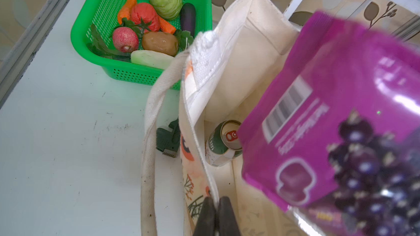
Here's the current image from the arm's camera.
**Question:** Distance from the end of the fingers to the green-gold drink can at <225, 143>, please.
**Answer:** 191 millimeters away.

